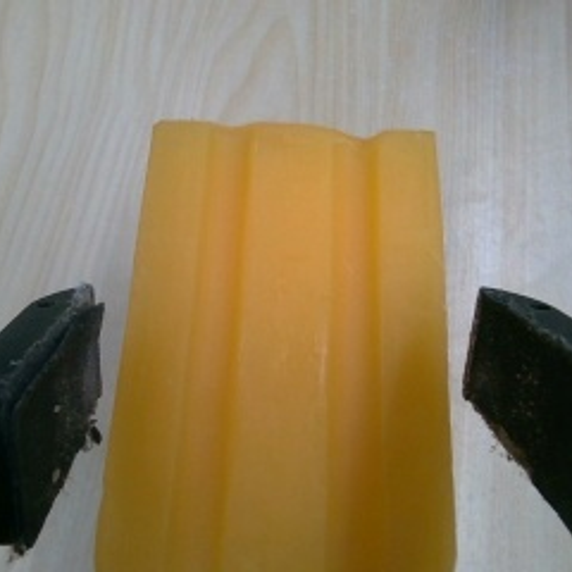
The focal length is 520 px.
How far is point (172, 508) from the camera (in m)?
0.101
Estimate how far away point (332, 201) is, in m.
0.120
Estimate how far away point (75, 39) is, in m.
0.251
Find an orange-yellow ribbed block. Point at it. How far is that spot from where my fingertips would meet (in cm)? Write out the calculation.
Where the fingertips would meet: at (285, 315), depth ≈ 11.2 cm
Orange-yellow ribbed block: at (277, 470), depth ≈ 10.3 cm
Forward = object depth − fingertip depth = 10.3 − 11.2 = -0.9 cm
Right of the fingertips ≈ -0.2 cm
Down from the fingertips ≈ 3.0 cm
Straight-line distance = √(forward² + right² + down²) = √((-0.9)² + (-0.2)² + 3.0²) = 3.1 cm
